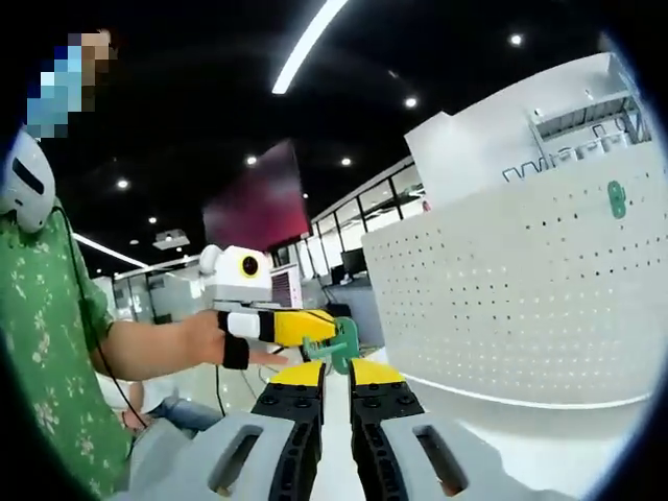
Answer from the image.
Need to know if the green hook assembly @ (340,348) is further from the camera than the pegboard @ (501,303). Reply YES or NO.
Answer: NO
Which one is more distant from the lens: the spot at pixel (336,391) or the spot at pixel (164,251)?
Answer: The spot at pixel (164,251) sits farther back.
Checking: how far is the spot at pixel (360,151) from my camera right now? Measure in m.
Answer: I'd estimate 3.40 m.
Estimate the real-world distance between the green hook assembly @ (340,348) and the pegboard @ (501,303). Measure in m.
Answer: approx 0.27 m
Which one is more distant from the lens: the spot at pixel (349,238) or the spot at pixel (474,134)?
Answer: It's the spot at pixel (349,238).
